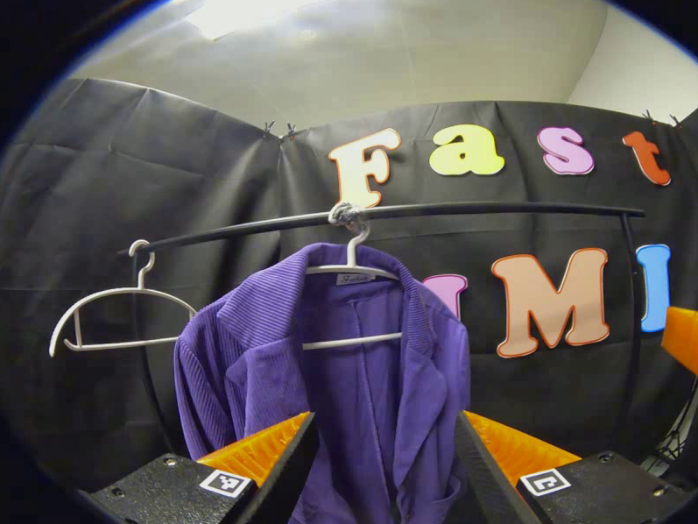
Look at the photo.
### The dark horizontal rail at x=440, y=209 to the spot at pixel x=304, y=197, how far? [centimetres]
~73.8 cm

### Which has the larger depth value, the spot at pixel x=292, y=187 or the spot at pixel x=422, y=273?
the spot at pixel x=292, y=187

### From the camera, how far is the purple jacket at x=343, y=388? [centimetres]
~29.5 cm

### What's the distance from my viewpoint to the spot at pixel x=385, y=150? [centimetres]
~84.6 cm

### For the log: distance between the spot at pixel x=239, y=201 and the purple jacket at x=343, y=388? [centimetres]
~78.9 cm

